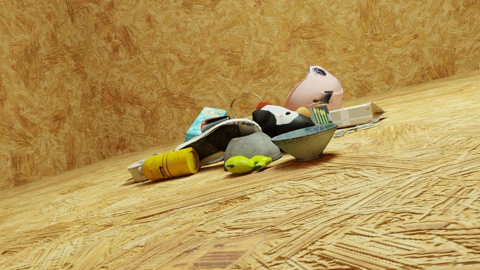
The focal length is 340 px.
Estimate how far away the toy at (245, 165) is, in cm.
73.0
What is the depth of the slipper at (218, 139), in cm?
92.9
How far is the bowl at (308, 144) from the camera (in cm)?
70.0
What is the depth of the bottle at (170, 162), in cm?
92.0
